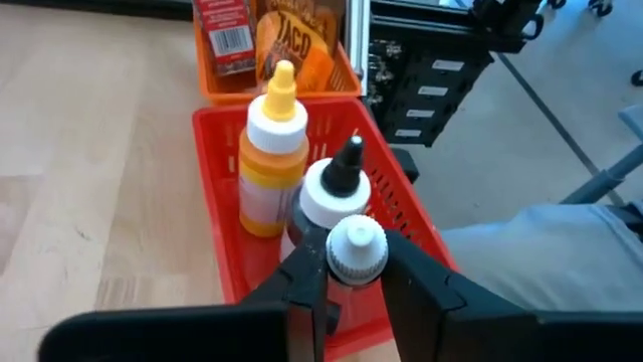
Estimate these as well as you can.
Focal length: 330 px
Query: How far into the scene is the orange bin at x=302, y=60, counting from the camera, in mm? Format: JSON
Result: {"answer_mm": 221}
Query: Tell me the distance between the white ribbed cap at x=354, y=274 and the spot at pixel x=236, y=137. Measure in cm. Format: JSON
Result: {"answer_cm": 15}
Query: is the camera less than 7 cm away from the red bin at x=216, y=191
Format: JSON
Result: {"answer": false}
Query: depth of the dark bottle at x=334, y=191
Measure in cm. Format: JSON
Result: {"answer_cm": 13}
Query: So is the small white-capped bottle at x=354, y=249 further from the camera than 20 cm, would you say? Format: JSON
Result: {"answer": false}
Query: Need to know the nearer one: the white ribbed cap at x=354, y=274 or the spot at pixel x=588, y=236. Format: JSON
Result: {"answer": "white ribbed cap at x=354, y=274"}
